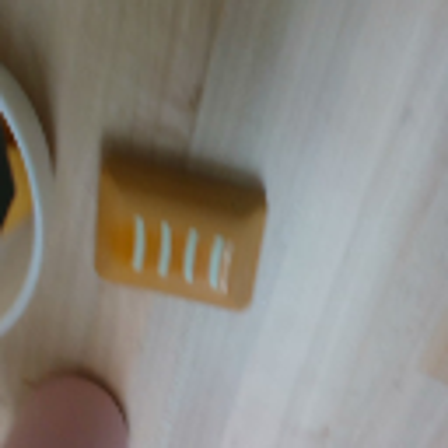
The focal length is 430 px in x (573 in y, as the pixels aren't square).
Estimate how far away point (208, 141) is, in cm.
23.6
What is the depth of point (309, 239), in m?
0.250
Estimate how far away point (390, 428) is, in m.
0.287
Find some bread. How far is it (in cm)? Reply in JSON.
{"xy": [180, 229], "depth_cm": 22.6}
